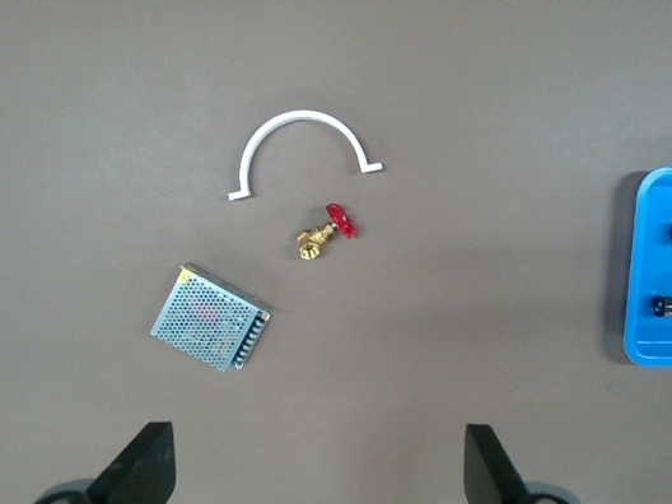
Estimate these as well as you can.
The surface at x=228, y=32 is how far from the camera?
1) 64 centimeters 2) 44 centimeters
1

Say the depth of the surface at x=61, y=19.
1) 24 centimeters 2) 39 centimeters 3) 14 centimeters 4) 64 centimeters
4

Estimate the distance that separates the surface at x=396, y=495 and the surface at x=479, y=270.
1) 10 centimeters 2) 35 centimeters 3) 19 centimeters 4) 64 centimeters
2

